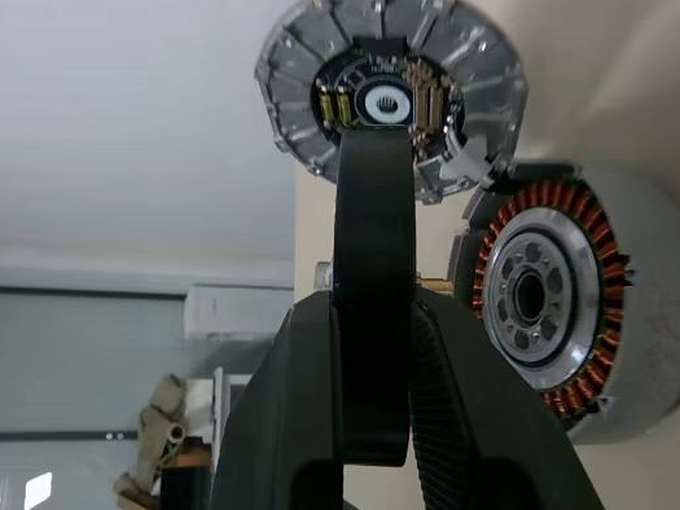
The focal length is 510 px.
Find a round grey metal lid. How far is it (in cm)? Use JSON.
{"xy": [374, 53], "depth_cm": 16.2}
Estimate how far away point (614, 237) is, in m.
0.14
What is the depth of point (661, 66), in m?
0.15
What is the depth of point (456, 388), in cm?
6.6
